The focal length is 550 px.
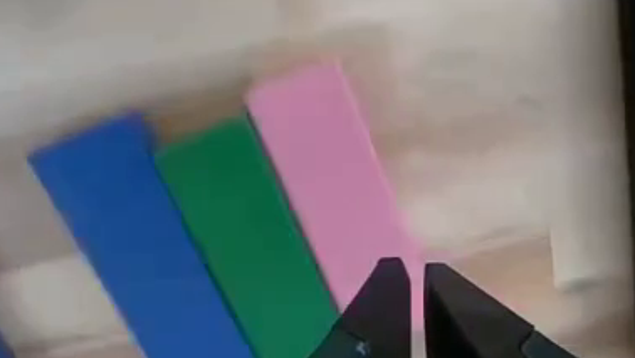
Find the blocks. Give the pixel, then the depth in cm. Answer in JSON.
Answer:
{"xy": [252, 251], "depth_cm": 14.3}

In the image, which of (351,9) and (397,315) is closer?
(397,315)

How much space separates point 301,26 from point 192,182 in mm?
48

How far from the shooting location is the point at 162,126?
0.475 ft

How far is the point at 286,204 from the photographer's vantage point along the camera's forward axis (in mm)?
141

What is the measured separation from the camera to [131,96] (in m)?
0.143

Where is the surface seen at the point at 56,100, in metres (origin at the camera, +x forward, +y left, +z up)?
(0.143, 0.064, 0.020)

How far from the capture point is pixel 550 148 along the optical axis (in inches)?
5.99

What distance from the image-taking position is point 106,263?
0.142 meters

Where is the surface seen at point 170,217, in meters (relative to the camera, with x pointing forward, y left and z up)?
(0.140, 0.036, -0.010)

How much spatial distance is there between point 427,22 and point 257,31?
4.4 centimetres

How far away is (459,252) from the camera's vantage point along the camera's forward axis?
158 mm

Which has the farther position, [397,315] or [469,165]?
[469,165]

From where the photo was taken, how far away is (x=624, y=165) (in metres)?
0.154

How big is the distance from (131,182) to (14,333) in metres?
0.059

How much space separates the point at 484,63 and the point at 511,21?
0.013m

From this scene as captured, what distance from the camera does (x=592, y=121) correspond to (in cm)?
15.1
